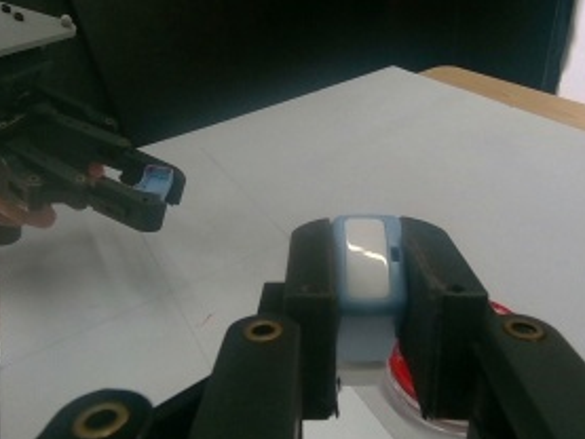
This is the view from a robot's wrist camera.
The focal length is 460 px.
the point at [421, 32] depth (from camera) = 126.9 cm.
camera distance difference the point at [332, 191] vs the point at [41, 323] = 8.0 cm.
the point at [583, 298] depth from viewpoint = 25.6 cm.
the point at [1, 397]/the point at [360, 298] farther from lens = The point at [1, 397].
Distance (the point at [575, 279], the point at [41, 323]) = 34.3 cm.
